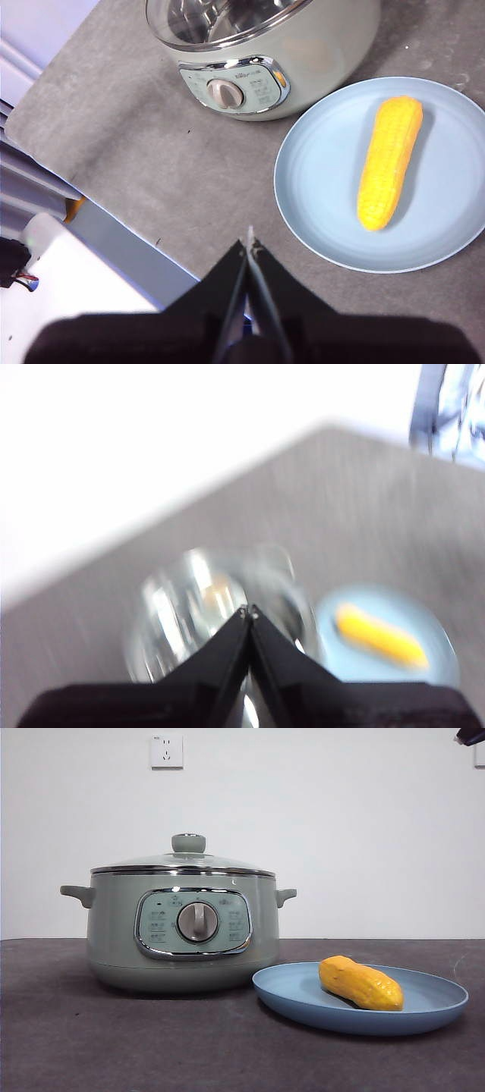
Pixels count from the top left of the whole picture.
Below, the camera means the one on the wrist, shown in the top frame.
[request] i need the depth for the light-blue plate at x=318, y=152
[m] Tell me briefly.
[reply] About 0.374 m from the camera.
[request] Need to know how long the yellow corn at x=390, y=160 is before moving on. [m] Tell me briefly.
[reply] Roughly 0.132 m.
